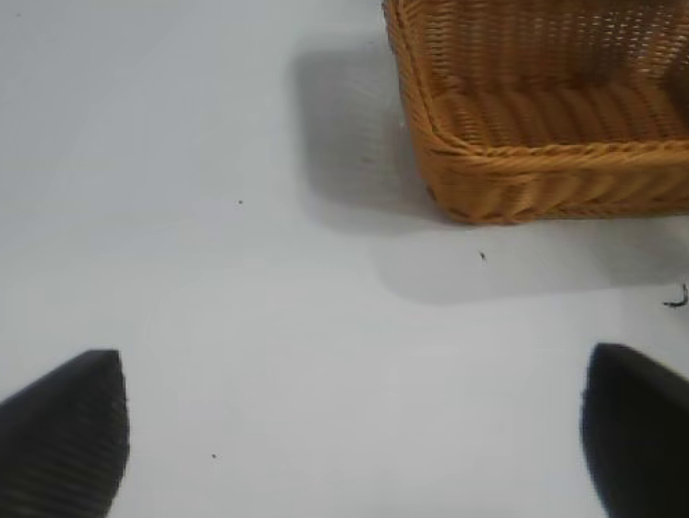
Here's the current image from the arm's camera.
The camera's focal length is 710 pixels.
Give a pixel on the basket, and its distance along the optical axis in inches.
(590,101), 21.7 in
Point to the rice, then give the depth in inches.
I can't see the rice here.
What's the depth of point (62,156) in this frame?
Approximately 19.8 in.
